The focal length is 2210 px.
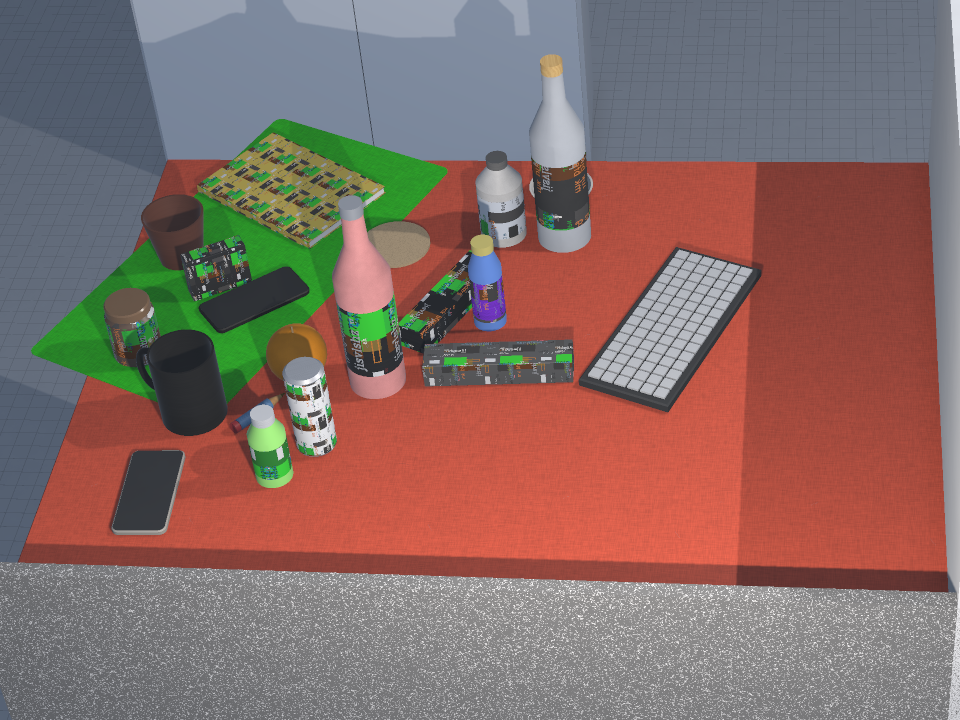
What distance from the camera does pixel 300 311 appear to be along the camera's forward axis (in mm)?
3083

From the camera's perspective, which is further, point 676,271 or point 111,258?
point 111,258

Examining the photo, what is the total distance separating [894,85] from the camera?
451.8 cm

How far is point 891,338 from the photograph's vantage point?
9.637ft

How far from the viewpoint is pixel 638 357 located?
9.606ft

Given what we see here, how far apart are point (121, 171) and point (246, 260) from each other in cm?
149.4

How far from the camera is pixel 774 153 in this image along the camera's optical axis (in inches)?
172.55

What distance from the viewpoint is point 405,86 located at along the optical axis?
4299mm

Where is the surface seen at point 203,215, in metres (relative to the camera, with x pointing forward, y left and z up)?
(3.267, 0.409, 0.214)

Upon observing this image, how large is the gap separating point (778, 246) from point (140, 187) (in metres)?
1.781

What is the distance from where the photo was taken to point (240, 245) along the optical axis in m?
3.094

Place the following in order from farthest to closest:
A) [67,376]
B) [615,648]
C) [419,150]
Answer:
[419,150] → [67,376] → [615,648]

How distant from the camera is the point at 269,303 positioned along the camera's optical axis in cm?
308.9

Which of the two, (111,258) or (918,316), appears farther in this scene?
(111,258)

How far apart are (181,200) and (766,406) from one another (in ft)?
2.983

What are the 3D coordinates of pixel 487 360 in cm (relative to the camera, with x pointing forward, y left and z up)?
(291.9, -1.0, -0.1)

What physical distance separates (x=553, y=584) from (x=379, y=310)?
1.656ft
